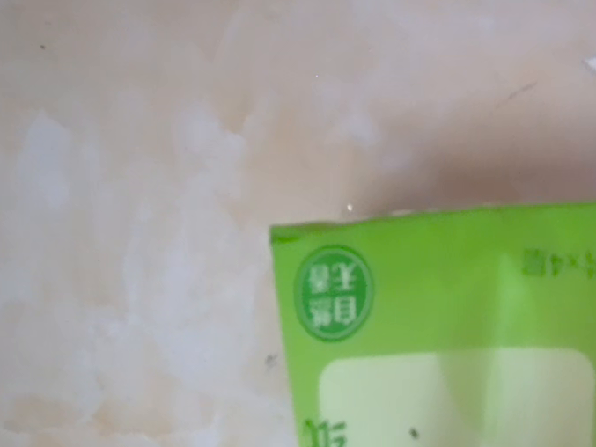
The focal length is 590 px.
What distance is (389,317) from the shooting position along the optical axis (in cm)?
7.5

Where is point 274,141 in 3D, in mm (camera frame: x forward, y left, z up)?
(131, 3, 15)

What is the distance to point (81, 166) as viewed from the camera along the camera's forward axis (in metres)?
0.152

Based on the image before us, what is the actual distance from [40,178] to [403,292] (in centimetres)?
10.7

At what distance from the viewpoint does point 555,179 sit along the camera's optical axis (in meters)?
0.102

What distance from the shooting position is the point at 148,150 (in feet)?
0.474

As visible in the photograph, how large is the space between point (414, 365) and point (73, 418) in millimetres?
95

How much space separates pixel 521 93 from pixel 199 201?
2.72 inches

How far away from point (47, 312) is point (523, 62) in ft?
0.371

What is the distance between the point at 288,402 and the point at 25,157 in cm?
8.2

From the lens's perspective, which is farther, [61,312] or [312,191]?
[61,312]

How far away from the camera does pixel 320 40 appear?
5.11 inches

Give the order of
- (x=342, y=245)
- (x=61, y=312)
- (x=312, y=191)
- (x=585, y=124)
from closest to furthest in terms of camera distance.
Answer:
1. (x=342, y=245)
2. (x=585, y=124)
3. (x=312, y=191)
4. (x=61, y=312)

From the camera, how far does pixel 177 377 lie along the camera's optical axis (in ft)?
0.430

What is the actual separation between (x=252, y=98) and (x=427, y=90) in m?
0.037

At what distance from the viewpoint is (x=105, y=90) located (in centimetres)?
15.2

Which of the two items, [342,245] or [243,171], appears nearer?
[342,245]

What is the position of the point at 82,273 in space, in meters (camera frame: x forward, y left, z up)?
(0.147, 0.044, -0.012)

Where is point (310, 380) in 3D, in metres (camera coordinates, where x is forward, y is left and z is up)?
(0.079, -0.002, -0.019)

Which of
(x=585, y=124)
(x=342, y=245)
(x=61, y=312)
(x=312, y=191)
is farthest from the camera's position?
(x=61, y=312)

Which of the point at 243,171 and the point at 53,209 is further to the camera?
the point at 53,209

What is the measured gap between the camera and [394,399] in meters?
0.074

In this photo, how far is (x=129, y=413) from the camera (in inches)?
5.31
